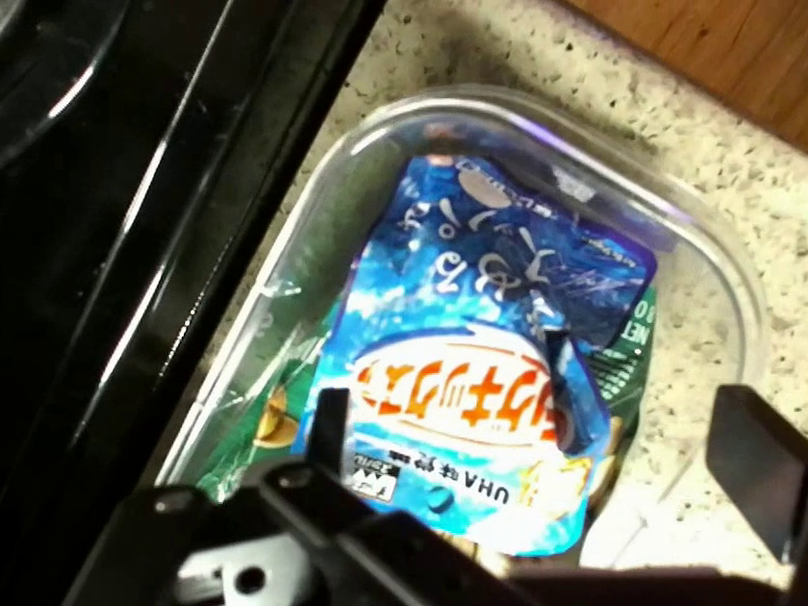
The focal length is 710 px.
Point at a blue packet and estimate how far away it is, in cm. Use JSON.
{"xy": [497, 285], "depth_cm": 18.1}
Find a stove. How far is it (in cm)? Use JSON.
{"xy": [43, 145], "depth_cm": 23.1}
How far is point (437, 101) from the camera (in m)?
0.191
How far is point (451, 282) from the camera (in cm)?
18.2
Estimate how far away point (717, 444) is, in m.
0.164
